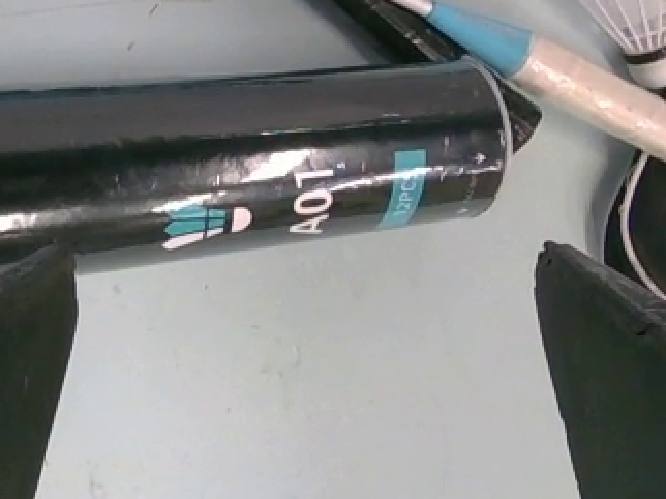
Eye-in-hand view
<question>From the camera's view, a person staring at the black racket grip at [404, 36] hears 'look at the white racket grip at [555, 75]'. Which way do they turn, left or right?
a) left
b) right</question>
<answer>b</answer>
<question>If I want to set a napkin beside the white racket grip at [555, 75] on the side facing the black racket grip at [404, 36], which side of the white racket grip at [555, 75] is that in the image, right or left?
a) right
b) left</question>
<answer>b</answer>
